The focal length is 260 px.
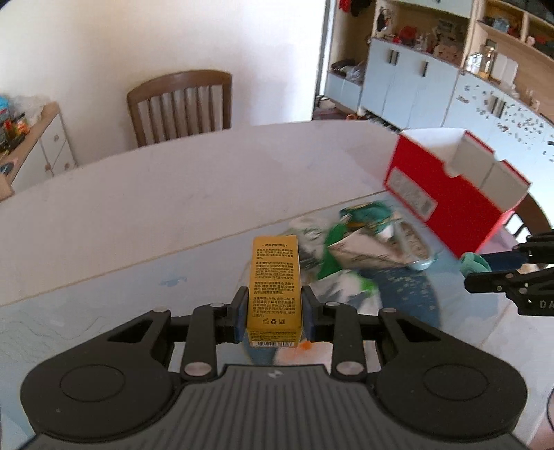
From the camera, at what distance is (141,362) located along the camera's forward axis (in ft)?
0.190

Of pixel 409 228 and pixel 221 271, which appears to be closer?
pixel 221 271

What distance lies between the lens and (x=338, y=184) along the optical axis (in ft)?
1.390

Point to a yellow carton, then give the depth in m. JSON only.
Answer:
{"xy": [275, 287], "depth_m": 0.143}

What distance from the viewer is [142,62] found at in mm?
799

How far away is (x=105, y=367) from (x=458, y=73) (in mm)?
2314

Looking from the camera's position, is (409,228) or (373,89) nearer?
(409,228)

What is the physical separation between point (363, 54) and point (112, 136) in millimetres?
2833

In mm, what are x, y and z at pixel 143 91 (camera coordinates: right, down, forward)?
(-511, -545, 815)

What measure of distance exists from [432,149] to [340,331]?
50.7 centimetres

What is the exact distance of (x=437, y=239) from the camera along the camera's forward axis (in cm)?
35.0

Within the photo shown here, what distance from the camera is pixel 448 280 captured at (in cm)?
29.6

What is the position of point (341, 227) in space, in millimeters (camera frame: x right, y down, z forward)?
(82, -5, 309)

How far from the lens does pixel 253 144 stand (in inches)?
19.51

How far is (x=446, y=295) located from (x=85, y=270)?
474 mm

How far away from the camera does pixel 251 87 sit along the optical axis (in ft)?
3.711

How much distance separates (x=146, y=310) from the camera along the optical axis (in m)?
0.248

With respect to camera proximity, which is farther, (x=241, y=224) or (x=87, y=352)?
(x=241, y=224)
